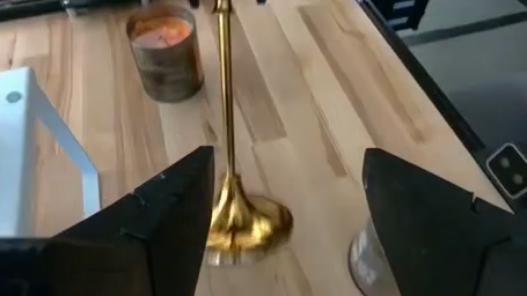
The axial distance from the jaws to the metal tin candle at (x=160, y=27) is 34 cm.
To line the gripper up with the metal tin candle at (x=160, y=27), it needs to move 12 cm to the left.
